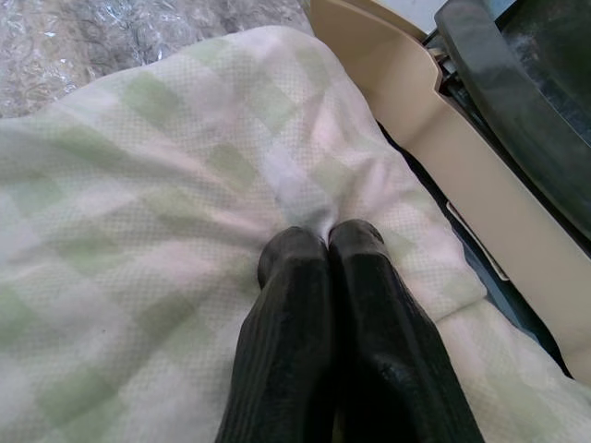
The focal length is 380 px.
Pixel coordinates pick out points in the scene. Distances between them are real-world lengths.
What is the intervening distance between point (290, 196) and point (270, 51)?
4.6 cm

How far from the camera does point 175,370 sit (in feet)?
0.245

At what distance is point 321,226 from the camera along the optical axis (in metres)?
0.097

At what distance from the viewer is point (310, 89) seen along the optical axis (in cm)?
11.6

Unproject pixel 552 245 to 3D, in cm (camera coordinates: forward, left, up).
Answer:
(34.0, -23.3, -2.7)

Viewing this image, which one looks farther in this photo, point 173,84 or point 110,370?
point 173,84

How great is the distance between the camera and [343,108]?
0.123 meters

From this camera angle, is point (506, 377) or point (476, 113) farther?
point (476, 113)

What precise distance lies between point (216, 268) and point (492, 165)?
0.360m

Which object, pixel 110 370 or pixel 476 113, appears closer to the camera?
pixel 110 370

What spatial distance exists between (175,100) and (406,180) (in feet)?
0.245

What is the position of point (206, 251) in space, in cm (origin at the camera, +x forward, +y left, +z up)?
(8.9, 2.2, -0.8)

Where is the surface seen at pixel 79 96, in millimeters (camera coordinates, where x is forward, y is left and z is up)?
(97, 57, 31)

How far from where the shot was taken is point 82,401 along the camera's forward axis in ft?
0.223

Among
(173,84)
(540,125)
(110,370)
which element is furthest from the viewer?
(540,125)

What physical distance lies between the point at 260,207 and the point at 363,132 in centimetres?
4.7

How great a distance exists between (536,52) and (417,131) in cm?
12.6

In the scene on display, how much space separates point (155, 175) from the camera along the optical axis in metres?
0.091

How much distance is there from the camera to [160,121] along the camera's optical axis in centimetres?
9.6

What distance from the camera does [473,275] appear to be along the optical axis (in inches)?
4.15

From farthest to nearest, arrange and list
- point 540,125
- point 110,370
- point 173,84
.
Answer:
1. point 540,125
2. point 173,84
3. point 110,370

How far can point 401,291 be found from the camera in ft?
0.220

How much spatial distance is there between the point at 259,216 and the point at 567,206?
1.104 ft
